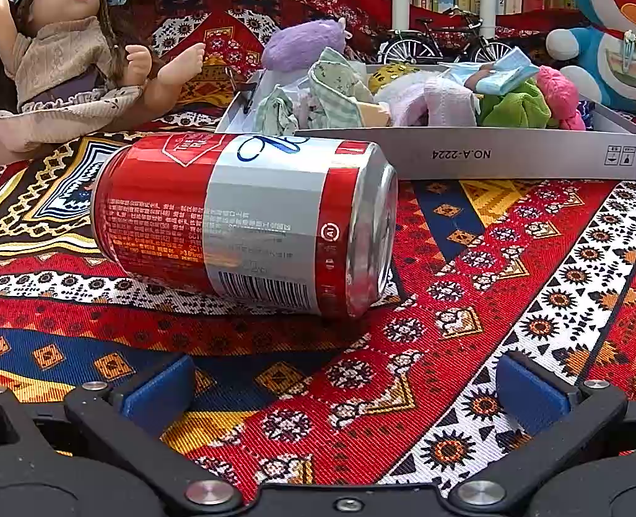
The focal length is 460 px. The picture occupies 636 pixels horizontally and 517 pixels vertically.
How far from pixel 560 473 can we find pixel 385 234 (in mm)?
110

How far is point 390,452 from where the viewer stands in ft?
0.426

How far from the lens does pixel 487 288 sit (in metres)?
0.191

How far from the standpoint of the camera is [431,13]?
498mm

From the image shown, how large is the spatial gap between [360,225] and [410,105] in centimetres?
15.6

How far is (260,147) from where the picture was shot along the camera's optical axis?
0.159 meters

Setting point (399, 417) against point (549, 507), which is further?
point (399, 417)

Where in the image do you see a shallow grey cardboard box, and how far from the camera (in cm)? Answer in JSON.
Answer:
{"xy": [475, 156], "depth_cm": 26.5}

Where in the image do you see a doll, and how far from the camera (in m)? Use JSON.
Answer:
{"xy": [60, 48], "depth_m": 0.330}

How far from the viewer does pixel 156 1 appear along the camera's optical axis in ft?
1.464

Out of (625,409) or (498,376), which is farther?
(498,376)

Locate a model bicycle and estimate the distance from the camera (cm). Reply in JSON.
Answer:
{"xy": [438, 39], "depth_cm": 49.0}

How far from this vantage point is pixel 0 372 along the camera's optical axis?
0.501ft

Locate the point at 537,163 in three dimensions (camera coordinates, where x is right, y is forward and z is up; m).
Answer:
(0.139, 0.267, 0.060)

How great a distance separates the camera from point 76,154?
0.328 metres

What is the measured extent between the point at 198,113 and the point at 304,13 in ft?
0.627

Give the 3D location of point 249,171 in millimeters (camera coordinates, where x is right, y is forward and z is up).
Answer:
(-23, 153, 29)

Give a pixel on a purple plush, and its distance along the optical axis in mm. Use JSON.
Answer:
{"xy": [298, 41], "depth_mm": 328}

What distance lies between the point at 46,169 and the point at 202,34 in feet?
0.848

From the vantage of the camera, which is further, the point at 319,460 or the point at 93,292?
the point at 93,292

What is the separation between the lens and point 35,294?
0.634 feet
